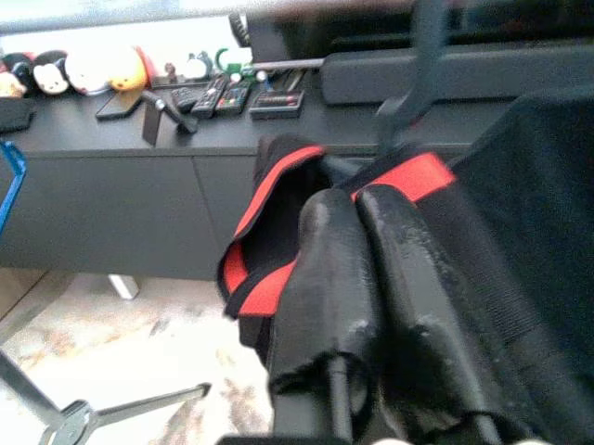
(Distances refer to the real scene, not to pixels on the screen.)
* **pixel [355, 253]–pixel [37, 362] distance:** 126.0 centimetres
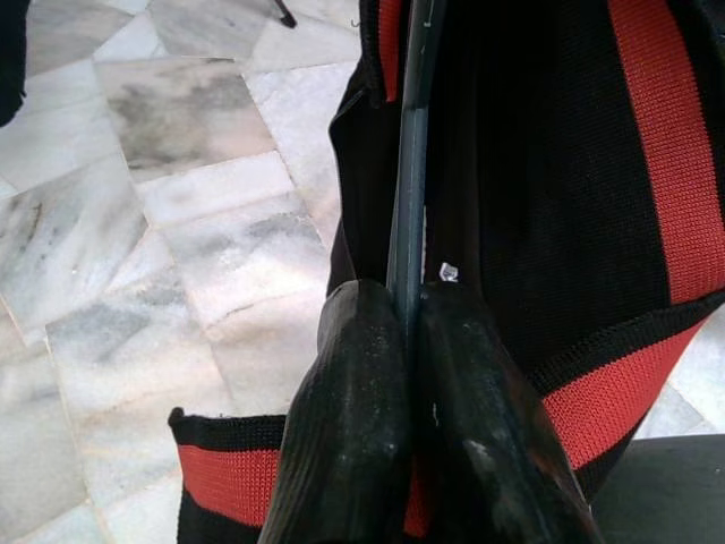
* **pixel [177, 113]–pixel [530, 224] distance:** 113.4 centimetres
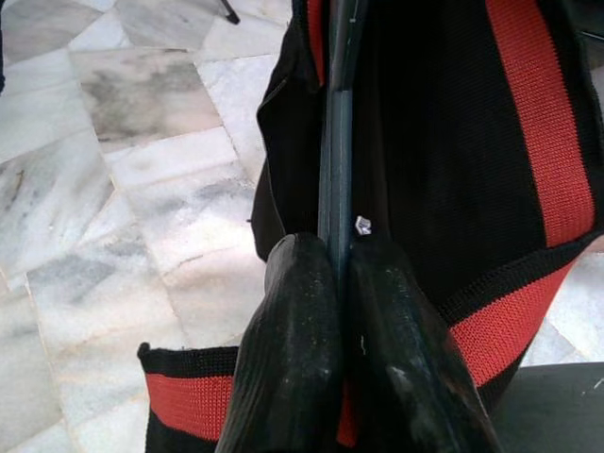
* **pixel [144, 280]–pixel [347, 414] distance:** 88.8 centimetres
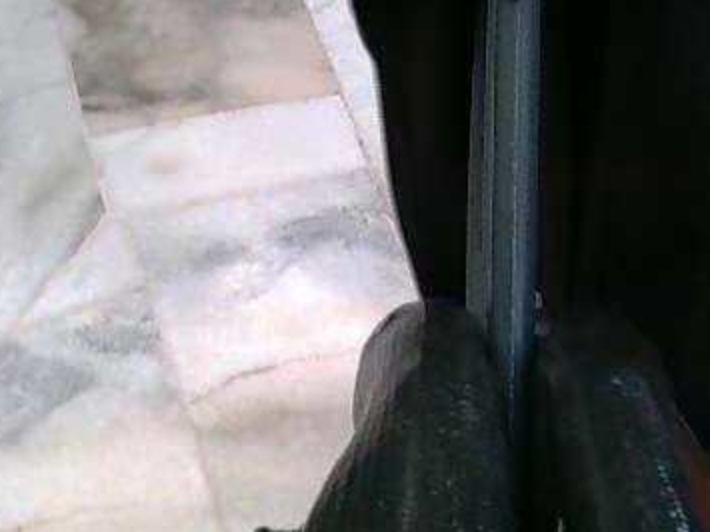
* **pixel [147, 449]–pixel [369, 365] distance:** 85.0 centimetres
